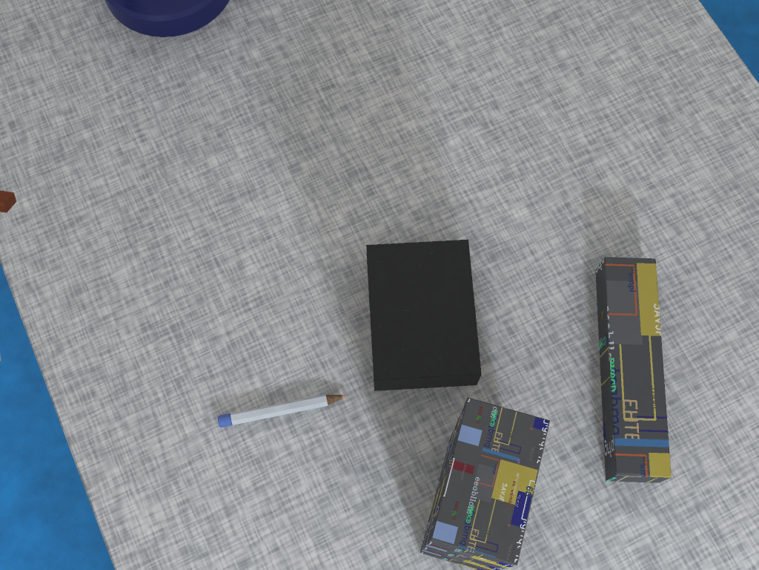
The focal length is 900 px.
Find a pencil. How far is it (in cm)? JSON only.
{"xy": [277, 410], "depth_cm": 80.2}
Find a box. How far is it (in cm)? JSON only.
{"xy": [485, 487], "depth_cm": 61.9}
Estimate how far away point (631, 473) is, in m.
0.757
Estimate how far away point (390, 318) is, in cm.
79.7
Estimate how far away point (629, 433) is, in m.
0.768
